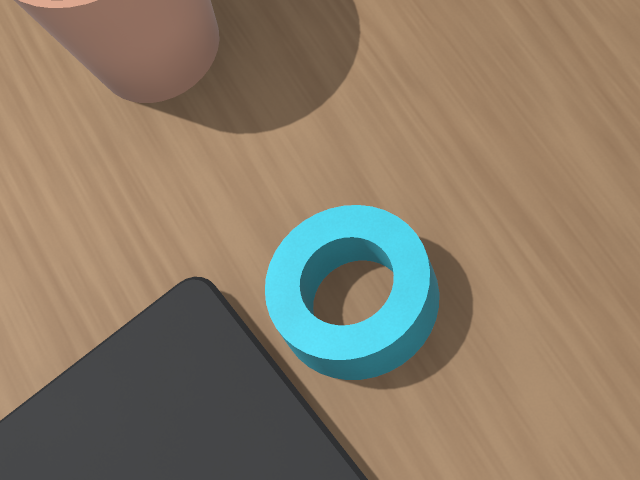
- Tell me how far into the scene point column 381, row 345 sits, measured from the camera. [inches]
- 18.8 in
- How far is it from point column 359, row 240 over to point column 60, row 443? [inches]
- 4.8 in
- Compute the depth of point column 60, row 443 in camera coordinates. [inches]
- 19.6 in
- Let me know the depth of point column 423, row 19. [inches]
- 21.7 in
